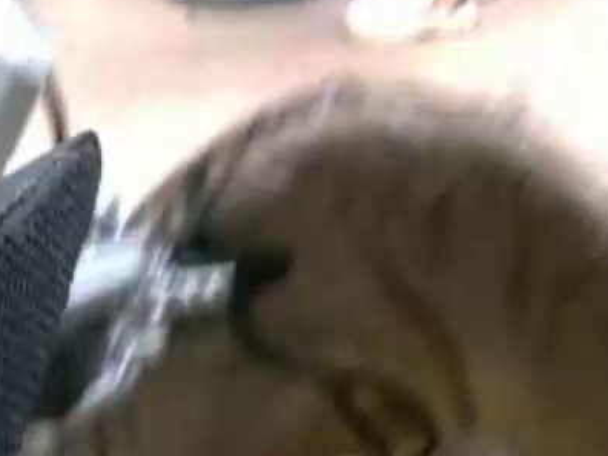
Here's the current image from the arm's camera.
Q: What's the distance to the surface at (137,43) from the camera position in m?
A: Looks like 1.75 m.
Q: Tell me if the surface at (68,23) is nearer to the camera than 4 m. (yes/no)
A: yes
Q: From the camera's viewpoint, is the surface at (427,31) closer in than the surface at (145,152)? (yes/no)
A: no
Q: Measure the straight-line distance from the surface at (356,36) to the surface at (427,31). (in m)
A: Close to 0.16 m.
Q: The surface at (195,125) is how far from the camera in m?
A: Roughly 1.44 m from the viewpoint.
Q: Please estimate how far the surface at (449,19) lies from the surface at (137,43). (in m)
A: Somewhere around 0.72 m.
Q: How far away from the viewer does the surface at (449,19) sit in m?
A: Close to 1.59 m.
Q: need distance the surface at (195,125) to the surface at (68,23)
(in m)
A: About 0.62 m apart.
